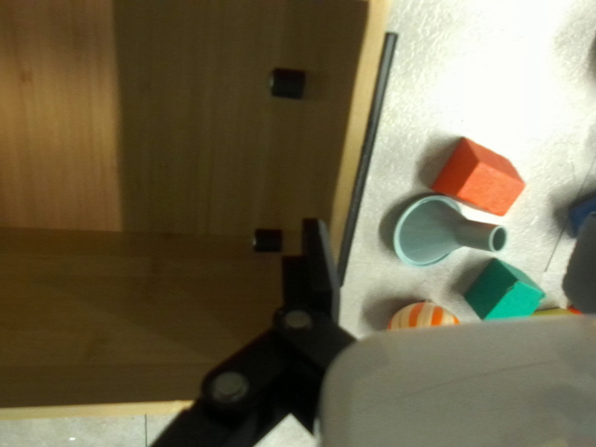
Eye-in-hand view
Q: Based on this photo, what's the distance between the grey-green plastic funnel at (422, 231) and the red block at (479, 176) (cm)?
A: My estimate is 5.5 centimeters.
Q: What's the distance to the grey-green plastic funnel at (422, 231) from the camera position (cm)?
A: It's about 30.9 centimeters away.
Q: What is the distance between pixel (8, 275) and the open wooden drawer at (183, 165), measured point to point (cm)?
A: Around 10.4 centimeters, point to point.
Q: checking depth order, the red block at (479, 176) or the orange-striped white ball at (422, 316) nearer the camera?
A: The red block is the nearer one.
